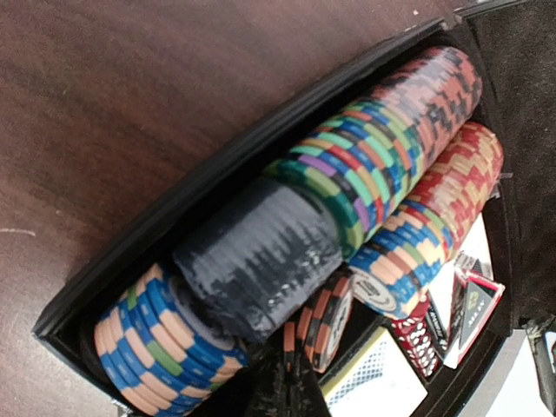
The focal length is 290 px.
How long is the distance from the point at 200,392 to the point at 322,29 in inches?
5.76

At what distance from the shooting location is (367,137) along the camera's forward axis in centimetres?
8.3

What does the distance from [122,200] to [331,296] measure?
0.252 feet

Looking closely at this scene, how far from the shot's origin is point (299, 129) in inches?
3.50

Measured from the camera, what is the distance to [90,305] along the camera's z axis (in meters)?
0.065

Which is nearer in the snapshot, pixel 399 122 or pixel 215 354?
pixel 215 354

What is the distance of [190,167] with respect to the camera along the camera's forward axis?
0.098 meters

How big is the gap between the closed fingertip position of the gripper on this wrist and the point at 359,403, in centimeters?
5.4

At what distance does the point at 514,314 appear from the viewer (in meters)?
0.204

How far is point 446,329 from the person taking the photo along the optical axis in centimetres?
14.9

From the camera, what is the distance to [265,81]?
0.106 m

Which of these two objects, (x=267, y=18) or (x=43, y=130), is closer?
(x=43, y=130)

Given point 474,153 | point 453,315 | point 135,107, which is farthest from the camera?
point 453,315

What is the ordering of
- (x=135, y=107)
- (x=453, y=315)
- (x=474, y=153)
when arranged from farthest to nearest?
1. (x=453, y=315)
2. (x=474, y=153)
3. (x=135, y=107)

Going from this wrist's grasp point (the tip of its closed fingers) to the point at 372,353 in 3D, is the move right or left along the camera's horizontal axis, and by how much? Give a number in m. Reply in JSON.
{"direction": "right", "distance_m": 0.038}

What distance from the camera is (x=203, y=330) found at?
0.218ft

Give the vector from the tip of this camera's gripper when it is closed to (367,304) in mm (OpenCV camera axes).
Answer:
(33, -17, 21)

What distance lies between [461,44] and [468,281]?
0.430 feet

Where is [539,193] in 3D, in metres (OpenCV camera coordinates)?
(0.178, -0.017, 0.151)

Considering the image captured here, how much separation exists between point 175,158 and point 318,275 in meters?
0.061

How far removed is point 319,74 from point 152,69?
70 mm

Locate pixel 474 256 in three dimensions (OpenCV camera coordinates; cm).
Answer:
(11.8, 2.5, 15.5)

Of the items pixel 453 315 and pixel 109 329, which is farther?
pixel 453 315

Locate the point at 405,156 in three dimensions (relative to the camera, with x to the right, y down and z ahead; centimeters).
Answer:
(3.8, -1.9, 8.5)

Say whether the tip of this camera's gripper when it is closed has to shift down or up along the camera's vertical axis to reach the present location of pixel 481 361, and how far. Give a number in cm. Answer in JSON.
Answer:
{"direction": "down", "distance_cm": 9.1}

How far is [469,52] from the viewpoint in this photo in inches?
4.38

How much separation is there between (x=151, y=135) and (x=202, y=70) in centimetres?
3.0
